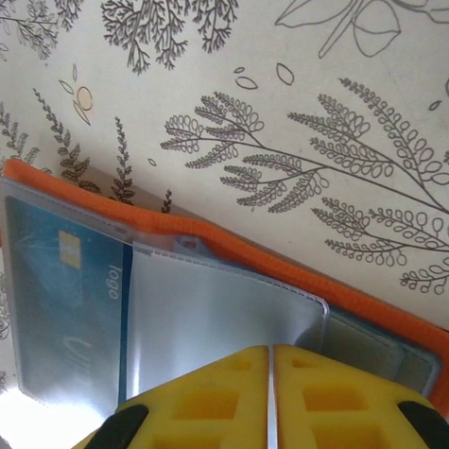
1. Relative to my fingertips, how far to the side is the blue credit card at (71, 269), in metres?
Left 0.062 m
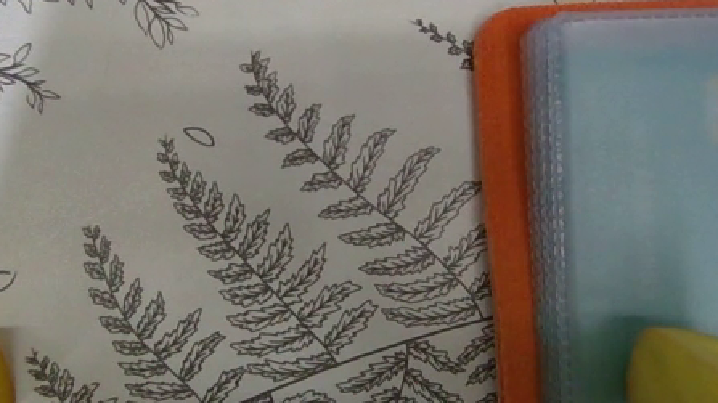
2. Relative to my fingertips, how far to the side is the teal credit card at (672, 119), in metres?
Right 0.054 m
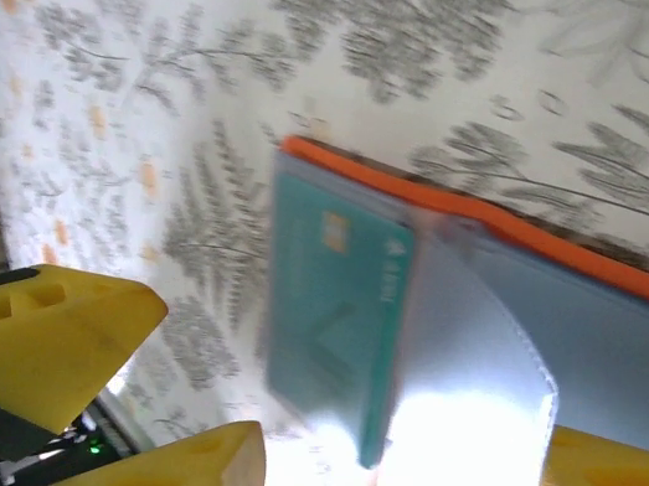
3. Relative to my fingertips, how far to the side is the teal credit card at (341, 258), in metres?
Left 0.011 m
